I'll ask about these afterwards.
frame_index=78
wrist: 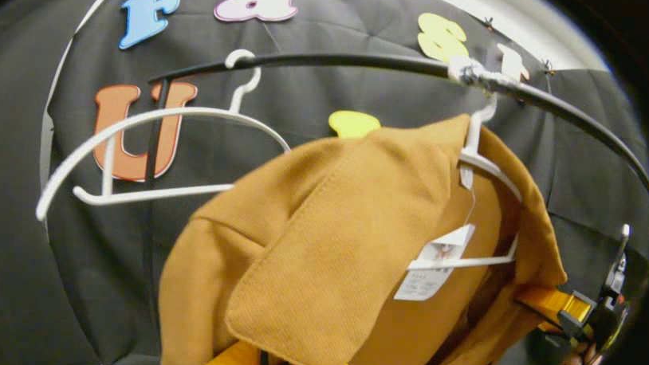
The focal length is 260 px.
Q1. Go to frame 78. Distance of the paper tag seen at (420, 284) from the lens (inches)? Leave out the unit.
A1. 6.6

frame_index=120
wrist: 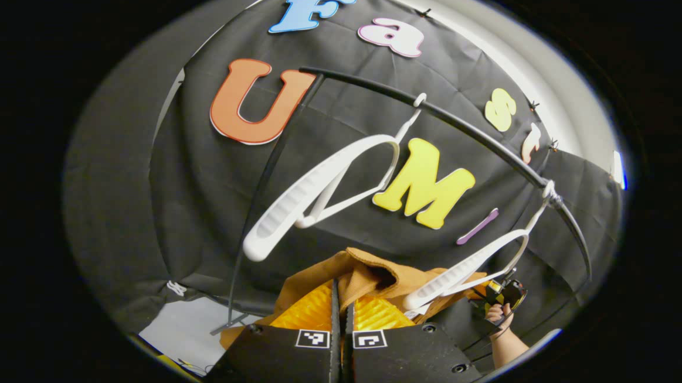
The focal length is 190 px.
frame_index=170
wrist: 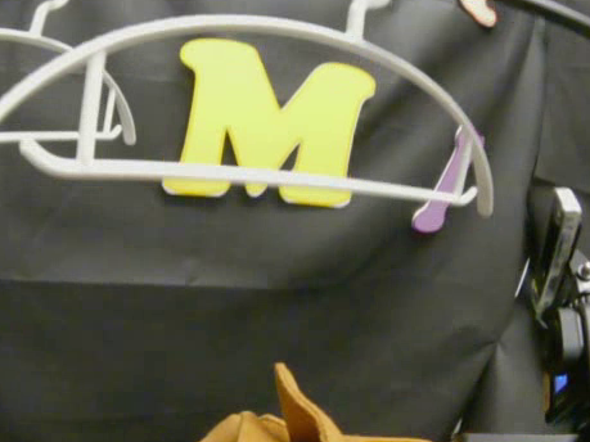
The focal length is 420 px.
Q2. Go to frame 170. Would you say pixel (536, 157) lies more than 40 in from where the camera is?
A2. Nope.

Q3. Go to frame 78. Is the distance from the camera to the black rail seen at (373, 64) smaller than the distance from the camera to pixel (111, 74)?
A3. Yep.

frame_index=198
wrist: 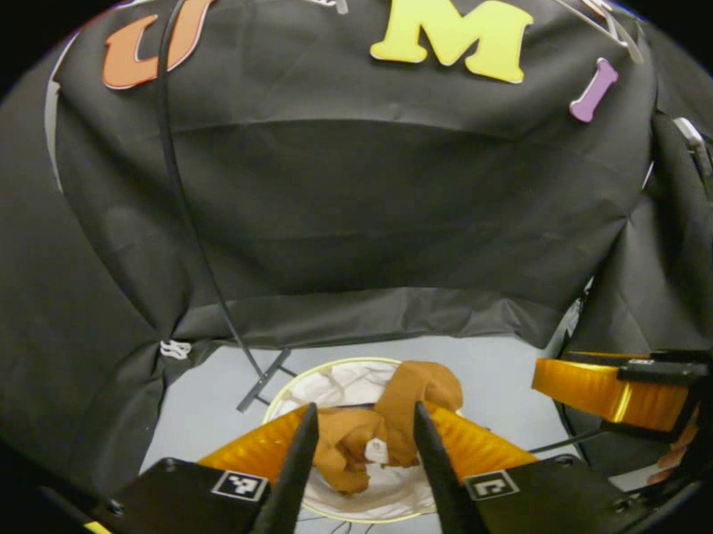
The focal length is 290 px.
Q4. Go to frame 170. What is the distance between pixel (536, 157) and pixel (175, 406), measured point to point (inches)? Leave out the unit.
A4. 38.0

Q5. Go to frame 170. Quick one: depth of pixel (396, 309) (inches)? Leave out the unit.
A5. 32.7

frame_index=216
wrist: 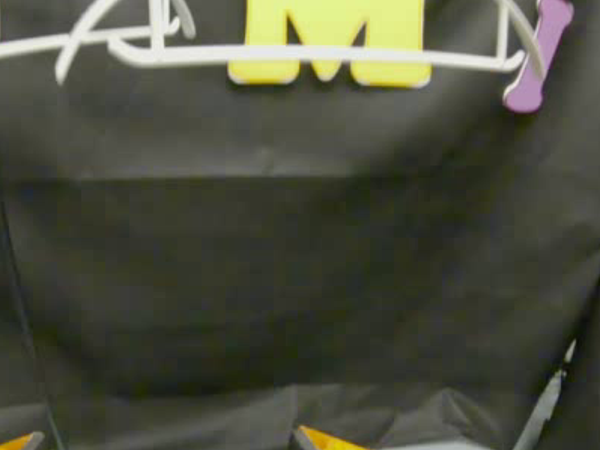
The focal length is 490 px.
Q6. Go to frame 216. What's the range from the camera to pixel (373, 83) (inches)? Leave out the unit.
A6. 27.6

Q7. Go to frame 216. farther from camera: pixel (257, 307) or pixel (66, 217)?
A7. pixel (257, 307)

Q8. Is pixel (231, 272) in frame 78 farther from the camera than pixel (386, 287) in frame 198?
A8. Nope.

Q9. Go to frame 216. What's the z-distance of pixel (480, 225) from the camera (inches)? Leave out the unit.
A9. 35.0

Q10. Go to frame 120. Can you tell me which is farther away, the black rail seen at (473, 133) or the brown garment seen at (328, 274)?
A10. black rail

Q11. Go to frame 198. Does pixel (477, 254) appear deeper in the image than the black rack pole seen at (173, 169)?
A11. Yep.

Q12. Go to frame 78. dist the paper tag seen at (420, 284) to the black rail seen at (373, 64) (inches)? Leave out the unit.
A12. 7.6

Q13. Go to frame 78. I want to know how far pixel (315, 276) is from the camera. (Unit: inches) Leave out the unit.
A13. 3.5

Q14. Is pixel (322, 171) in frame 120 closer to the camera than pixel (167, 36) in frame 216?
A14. Yep.

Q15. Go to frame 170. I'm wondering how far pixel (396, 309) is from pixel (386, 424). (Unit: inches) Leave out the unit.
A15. 14.7

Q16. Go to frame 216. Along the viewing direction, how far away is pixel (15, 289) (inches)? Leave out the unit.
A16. 21.1

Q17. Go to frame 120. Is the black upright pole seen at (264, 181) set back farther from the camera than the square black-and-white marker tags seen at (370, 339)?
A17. Yep.

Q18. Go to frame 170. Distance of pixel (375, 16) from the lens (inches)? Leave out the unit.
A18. 26.1

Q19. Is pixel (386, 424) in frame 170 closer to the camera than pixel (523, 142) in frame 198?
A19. Nope.

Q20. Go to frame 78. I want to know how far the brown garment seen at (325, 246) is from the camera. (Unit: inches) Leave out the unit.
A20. 3.7

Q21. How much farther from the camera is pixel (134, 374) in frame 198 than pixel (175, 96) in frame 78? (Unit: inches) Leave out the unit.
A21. 11.2

